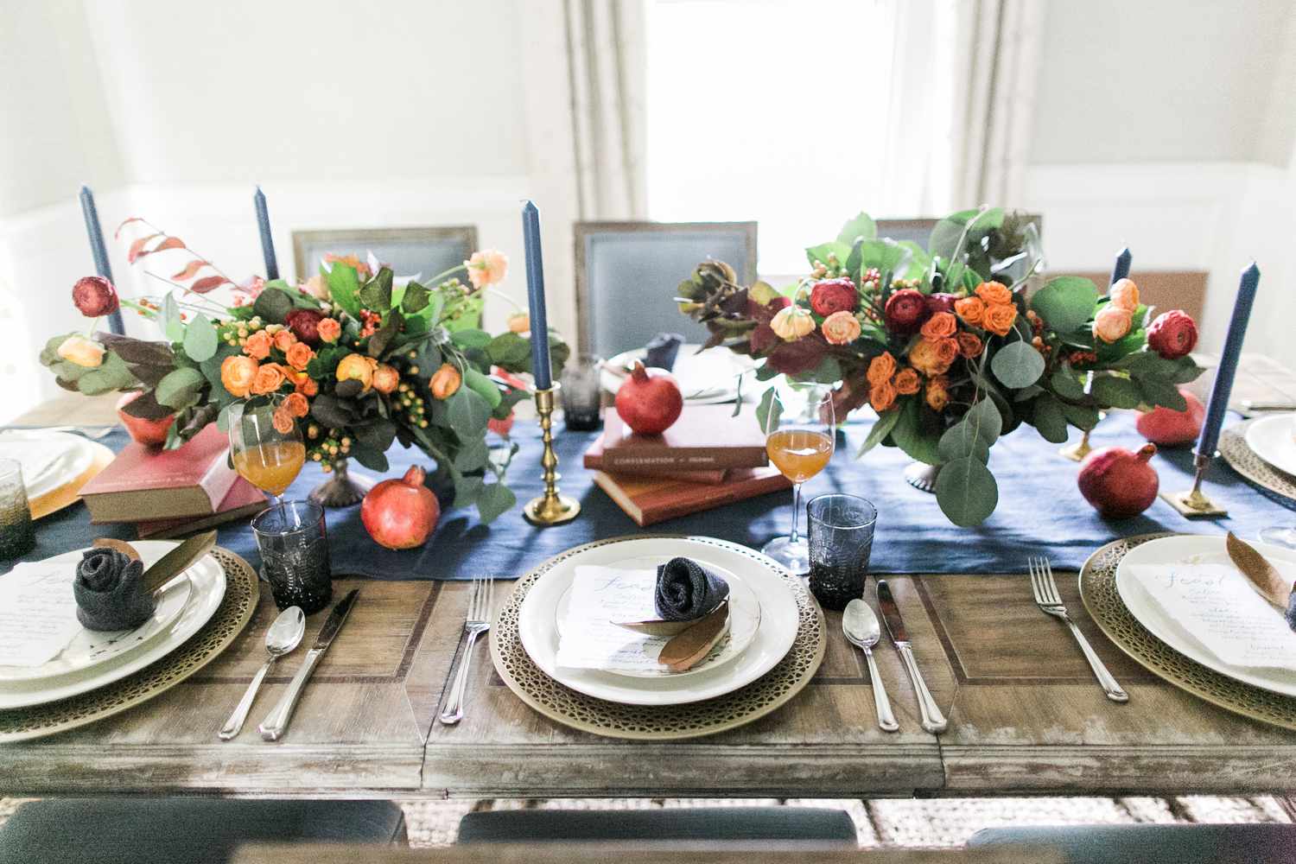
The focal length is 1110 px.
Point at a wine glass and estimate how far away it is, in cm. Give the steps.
Pixel: (798, 466)
Opposite edges: (787, 568), (811, 390)
Span in the image = √((811 - 787)² + (568 - 390)²) = 180 px
True span ≈ 20.3 cm
Distance = focal length × true span / span in the image = 1110 × 20.3 / 180 = 125.2 cm
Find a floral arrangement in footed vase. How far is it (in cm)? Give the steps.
Pixel: (320, 363)
Opposite edges: (56, 336), (523, 398)
Span in the image = √((523 - 56)² + (398 - 336)²) = 471 px
True span ≈ 55.4 cm
Distance = focal length × true span / span in the image = 1110 × 55.4 / 471 = 130.6 cm
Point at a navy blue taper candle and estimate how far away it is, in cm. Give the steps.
Pixel: (536, 297)
Opposite edges: (529, 201), (543, 389)
Span in the image = √((543 - 529)² + (389 - 201)²) = 189 px
True span ≈ 22.3 cm
Distance = focal length × true span / span in the image = 1110 × 22.3 / 189 = 131.0 cm
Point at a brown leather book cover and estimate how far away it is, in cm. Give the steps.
Pixel: (687, 496)
Opposite edges: (612, 498), (790, 483)
Span in the image = √((790 - 612)² + (498 - 483)²) = 179 px
True span ≈ 22.7 cm
Distance = focal length × true span / span in the image = 1110 × 22.7 / 179 = 140.8 cm
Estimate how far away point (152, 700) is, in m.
1.059
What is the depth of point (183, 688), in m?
1.074
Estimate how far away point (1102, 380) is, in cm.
128.8
